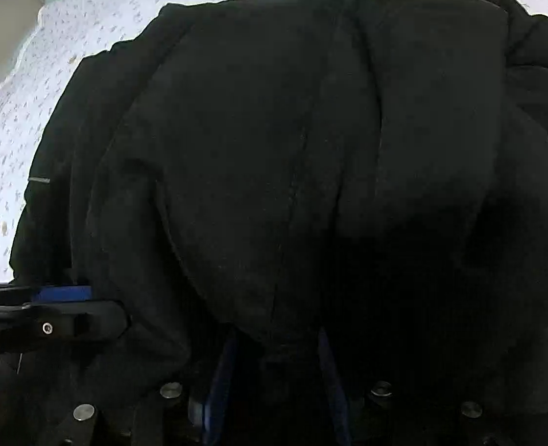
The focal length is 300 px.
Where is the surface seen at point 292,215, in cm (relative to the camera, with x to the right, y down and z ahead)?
(0.7, -0.3, 11.0)

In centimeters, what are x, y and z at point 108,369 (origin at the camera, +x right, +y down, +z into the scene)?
(-7.5, 6.3, 10.9)

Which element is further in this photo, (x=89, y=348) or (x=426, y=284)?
(x=89, y=348)

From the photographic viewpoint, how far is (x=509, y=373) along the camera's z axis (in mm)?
70

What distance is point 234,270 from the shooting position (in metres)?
0.110

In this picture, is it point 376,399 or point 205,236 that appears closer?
point 376,399

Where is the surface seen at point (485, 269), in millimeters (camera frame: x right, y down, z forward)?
(73, 14, 85)

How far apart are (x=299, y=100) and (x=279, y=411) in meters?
0.122

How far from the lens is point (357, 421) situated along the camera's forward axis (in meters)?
0.062

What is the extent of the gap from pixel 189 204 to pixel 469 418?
12.2 cm

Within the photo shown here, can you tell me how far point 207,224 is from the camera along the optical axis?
116 mm

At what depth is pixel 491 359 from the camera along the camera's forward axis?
75 mm

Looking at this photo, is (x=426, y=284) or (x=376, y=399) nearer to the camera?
(x=376, y=399)

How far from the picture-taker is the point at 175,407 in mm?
66

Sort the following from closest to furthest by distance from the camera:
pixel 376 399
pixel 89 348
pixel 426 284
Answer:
1. pixel 376 399
2. pixel 426 284
3. pixel 89 348

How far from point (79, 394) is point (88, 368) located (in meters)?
0.016

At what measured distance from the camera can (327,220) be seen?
0.108 metres

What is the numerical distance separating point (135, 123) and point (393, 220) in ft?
0.411

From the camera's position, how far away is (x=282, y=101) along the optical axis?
0.404 feet

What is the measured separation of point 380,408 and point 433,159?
86 mm

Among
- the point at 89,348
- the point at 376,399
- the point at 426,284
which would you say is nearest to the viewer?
the point at 376,399

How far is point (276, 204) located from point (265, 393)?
0.228 ft

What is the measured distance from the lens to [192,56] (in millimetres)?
142
